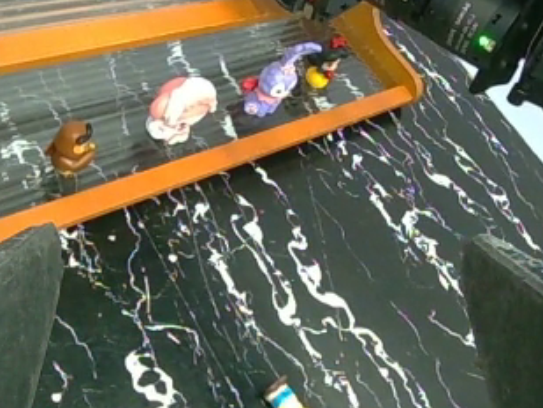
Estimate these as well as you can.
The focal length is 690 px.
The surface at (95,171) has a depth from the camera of 545 mm.
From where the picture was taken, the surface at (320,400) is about 522 mm away.
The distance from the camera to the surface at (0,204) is 495 mm.
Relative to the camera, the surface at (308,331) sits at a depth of 550 mm.
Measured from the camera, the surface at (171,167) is 549 mm away.
